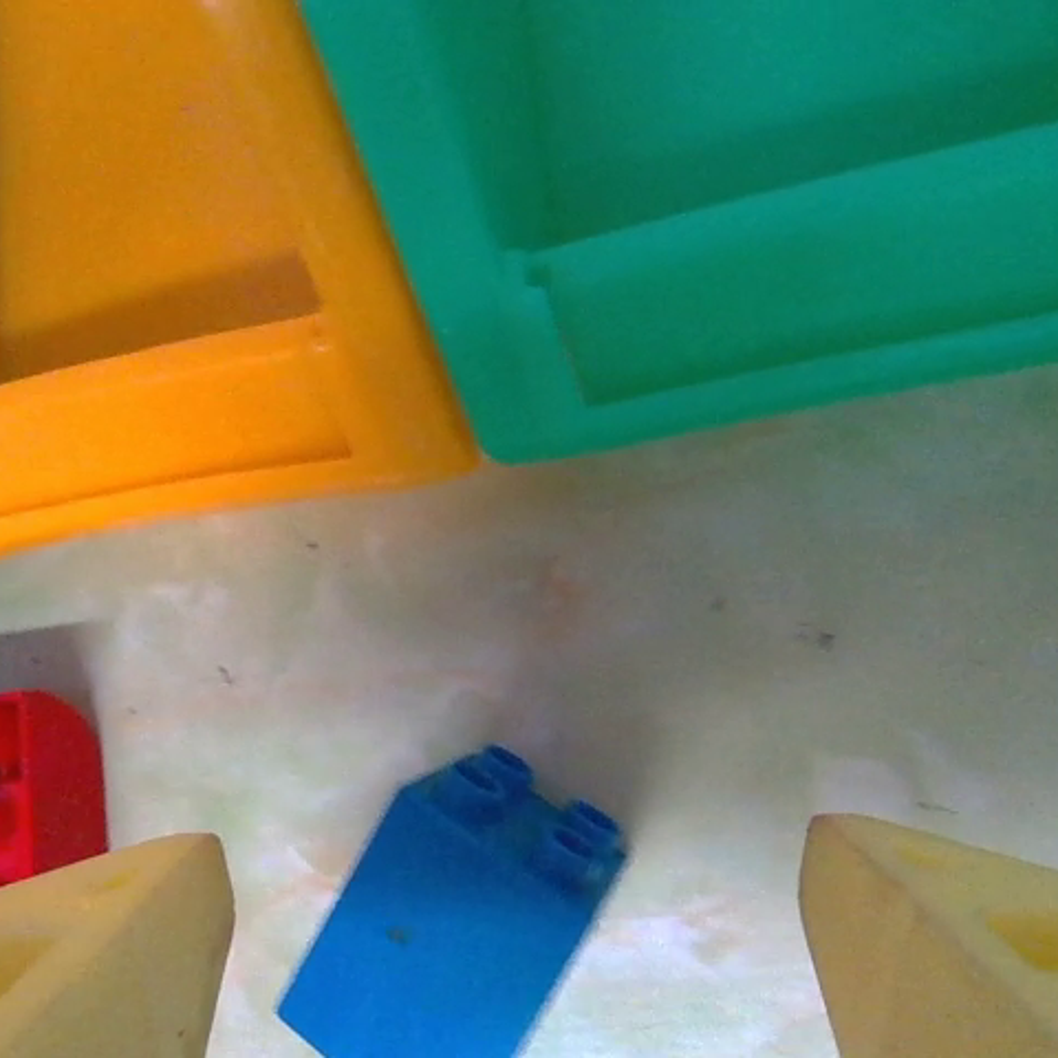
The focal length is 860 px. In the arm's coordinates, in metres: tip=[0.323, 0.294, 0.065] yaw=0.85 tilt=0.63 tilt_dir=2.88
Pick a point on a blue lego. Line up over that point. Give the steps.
Blue lego: pixel (452, 915)
Spot straight below the gripper: (600, 795)
Offset right in the picture ≈ -0.015 m
Offset up in the picture ≈ -0.012 m
Picture right, in the arm's axes = (cos(yaw), sin(yaw)) = (cos(0.85), sin(0.85)) = (0.660, 0.751)
Picture up, in the arm's axes = (-sin(yaw), cos(yaw)) = (-0.751, 0.660)
Move = offset right × picture right + offset up × picture up = -0.015 × (0.660, 0.751) + (-0.012) × (-0.751, 0.660) = (-0.001, -0.019) m
Goal = tip + move = (0.323, 0.294) + (-0.001, -0.019) = (0.322, 0.275) m
Length of the move = √((-0.001)² + (-0.019)²) = 0.019 m
Already lined up (within 0.02 m)? 0.019 < 0.02, so yes
